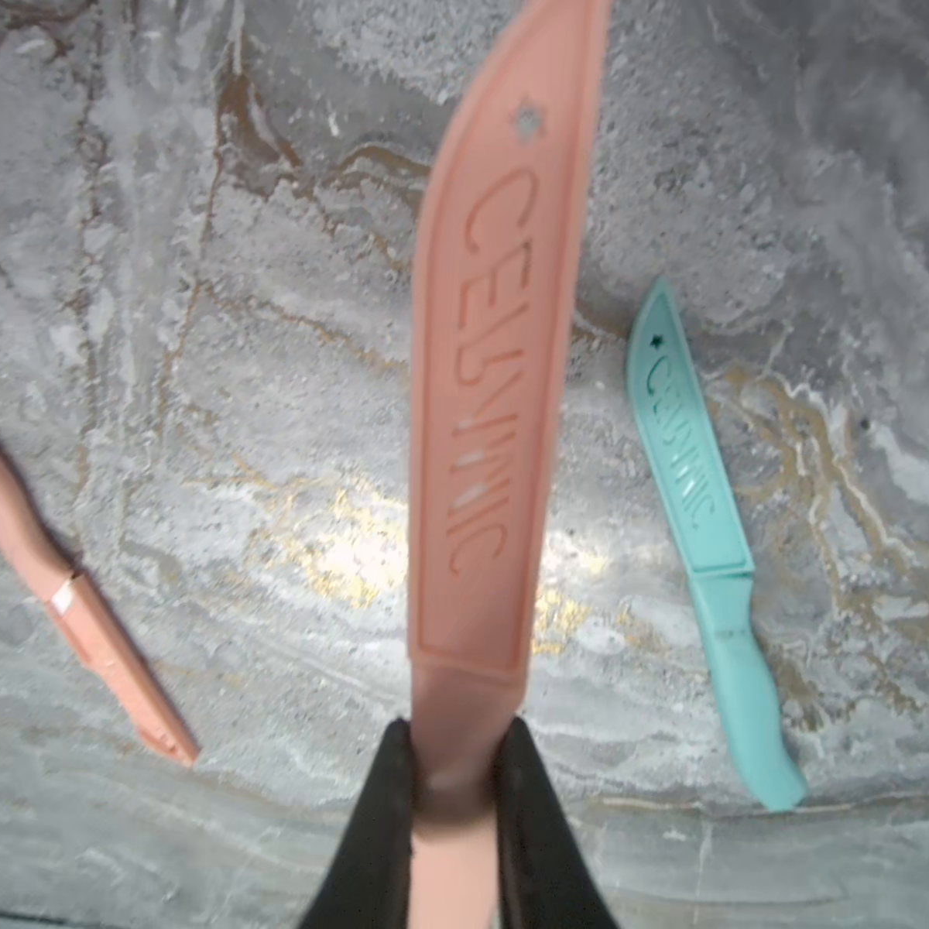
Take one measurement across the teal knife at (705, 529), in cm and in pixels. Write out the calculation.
Actual size ≈ 16.7 cm
Edge pixels: (642, 308), (785, 810)
Size in the image = √((785 − 642)² + (810 − 308)²) = 522 px
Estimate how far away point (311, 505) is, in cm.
18.0
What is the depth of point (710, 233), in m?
0.141
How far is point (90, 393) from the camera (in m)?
0.179
